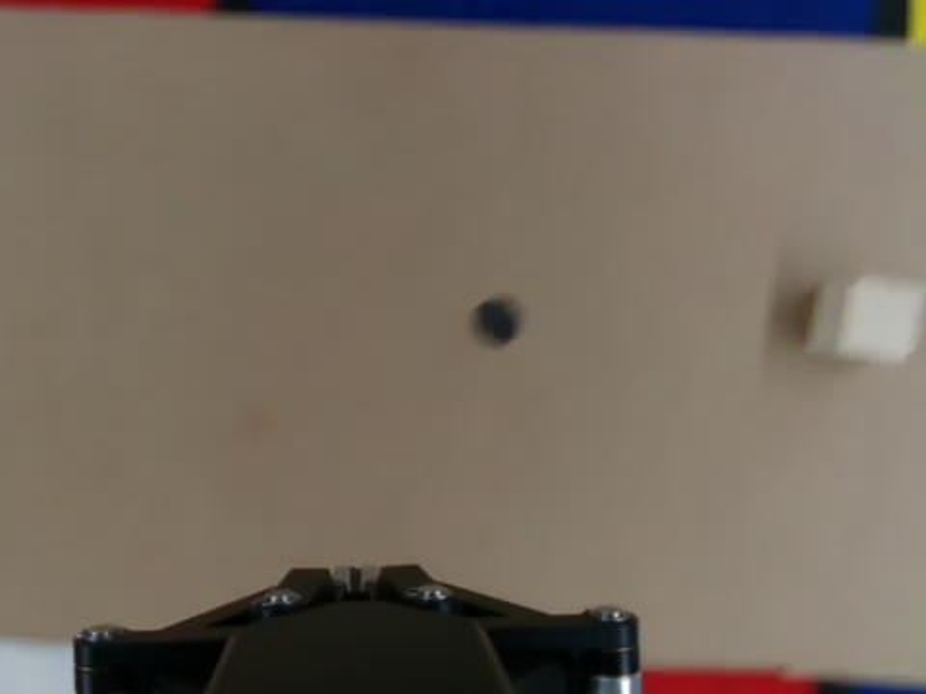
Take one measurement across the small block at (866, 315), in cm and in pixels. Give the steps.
Actual span ≈ 3.9 cm
Endpoints: (861, 361), (872, 275)
Span in pixels = √((872 − 861)² + (361 − 275)²) = 87 px
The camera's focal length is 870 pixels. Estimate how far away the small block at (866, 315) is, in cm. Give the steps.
Depth = focal length × actual span ÷ span in pixels = 870 × 3.9 ÷ 87 = 39.0 cm
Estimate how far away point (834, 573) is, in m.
0.406
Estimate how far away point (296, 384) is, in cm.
40.4
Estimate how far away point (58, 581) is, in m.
0.404
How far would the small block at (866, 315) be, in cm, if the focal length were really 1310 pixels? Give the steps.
Depth = focal length × actual span ÷ span in pixels = 1310 × 3.9 ÷ 87 = 58.7 cm
